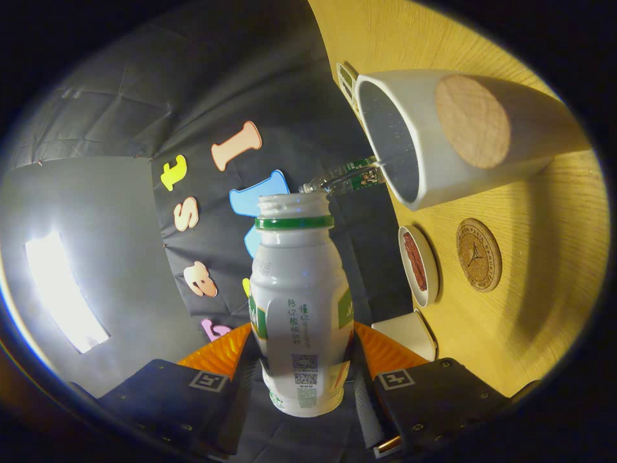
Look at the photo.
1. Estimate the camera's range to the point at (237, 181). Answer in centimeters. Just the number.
76.3
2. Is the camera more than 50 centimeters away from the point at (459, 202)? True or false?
false
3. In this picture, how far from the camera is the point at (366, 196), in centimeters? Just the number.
64.1
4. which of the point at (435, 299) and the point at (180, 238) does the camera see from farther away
point at (180, 238)
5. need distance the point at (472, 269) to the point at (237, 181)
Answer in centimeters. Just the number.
78.8
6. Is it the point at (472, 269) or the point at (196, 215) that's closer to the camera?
point at (472, 269)
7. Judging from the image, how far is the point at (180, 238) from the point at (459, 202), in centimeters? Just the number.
104.6
